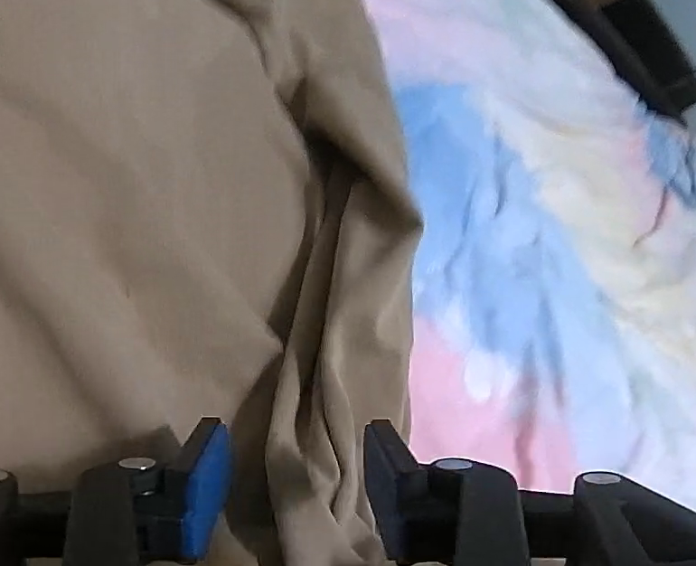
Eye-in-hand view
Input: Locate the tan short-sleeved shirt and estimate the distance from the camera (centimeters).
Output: [4, 115], 18.2 centimeters
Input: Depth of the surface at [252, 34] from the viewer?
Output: Estimated at 30.4 centimeters.
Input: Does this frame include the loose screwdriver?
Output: no
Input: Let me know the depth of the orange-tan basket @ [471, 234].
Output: No orange-tan basket in view, so I can't say.
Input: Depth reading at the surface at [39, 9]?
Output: It's roughly 20.8 centimeters from the lens.
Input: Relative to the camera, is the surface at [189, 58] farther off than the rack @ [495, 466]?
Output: I don't see any rack in this image.
